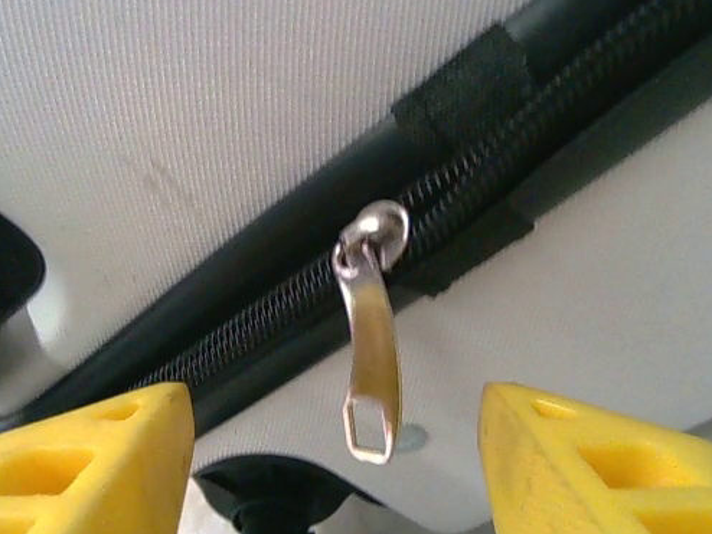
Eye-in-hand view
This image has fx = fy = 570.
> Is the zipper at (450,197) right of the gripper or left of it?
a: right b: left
a
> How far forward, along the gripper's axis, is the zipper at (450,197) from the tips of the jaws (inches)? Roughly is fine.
2 inches
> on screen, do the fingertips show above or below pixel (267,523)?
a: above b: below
a
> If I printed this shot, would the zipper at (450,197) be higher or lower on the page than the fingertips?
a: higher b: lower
a
